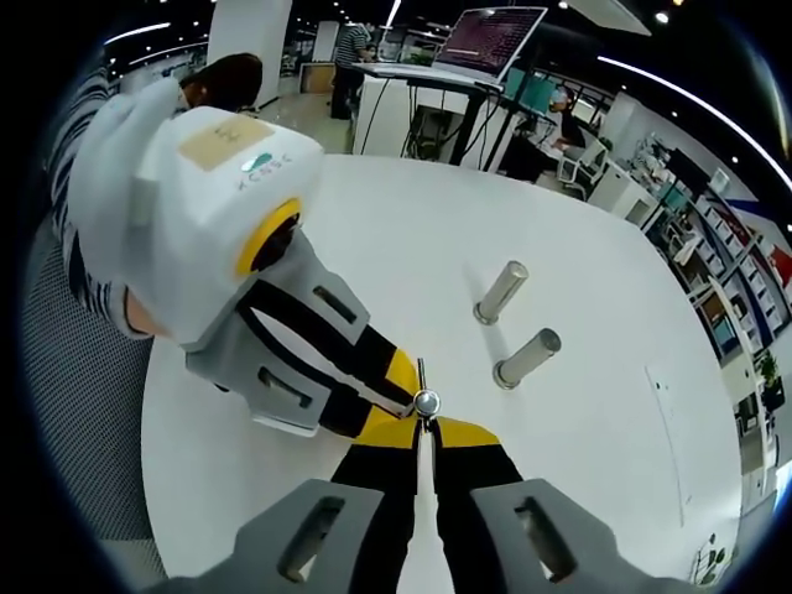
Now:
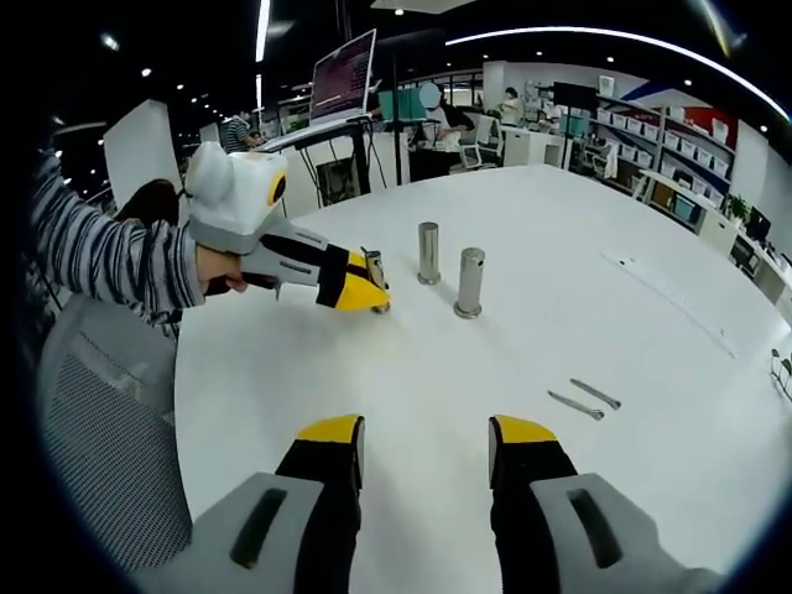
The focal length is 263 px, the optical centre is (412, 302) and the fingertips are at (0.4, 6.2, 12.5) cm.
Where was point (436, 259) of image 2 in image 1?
[504, 303]
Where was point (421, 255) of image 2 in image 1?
[492, 289]
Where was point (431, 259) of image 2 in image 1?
[500, 300]
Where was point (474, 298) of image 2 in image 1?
[520, 374]
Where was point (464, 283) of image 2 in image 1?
[521, 356]
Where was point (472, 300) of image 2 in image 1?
[517, 373]
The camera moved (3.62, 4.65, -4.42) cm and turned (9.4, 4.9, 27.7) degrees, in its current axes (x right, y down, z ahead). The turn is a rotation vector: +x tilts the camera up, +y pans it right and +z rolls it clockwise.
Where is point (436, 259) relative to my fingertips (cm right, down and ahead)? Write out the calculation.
Match in image 1: (504, 303)
Lens distortion: small
Without the rotation = (504, 303) rotated by (-9.4, -4.9, -27.7) degrees = (481, 307)
Disparity in y = 307 - 259 = 48 px
Pixels from centre = 307 - 302 = 5 px
Depth = (focal length * move down - pixels from centre * move ahead) / disparity = (263 * 4.65 - 5 * (-4.42)) / 48 = (1222.95 - (-22.1)) / 48 = 1245.05 / 48 = 25.9 cm
Right of the camera = (x - centre x) * depth / focal length = (436 - 412) * 25.9 / 263 = 2.4 cm
Down from the camera = (y - centre y) * depth / focal length = (259 - 302) * 25.9 / 263 = -4.2 cm
Offset = (right, down, depth) - fingertips = (2.4, -4.2, 25.9) - (0.4, 6.2, 12.5) = (2.0, -10.4, 13.4) cm
Would closing now pinch that exact spot? no
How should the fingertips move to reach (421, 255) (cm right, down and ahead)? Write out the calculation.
Match in image 1: (492, 289)
Lens distortion: small
Without the rotation = (492, 289) rotated by (-9.4, -4.9, -27.7) degrees = (464, 301)
Disparity in y = 301 - 255 = 46 px
Pixels from centre = 301 - 302 = -1 px
Depth = (focal length * move down - pixels from centre * move ahead) / disparity = (263 * 4.65 - (-1) * (-4.42)) / 46 = (1222.95 - 4.42) / 46 = 1218.53 / 46 = 26.5 cm
Right of the camera = (x - centre x) * depth / focal length = (421 - 412) * 26.5 / 263 = 0.9 cm
Down from the camera = (y - centre y) * depth / focal length = (255 - 302) * 26.5 / 263 = -4.7 cm
Offset = (right, down, depth) - fingertips = (0.9, -4.7, 26.5) - (0.4, 6.2, 12.5) = (0.5, -10.9, 14.0) cm
Would closing now pinch that exact spot? no
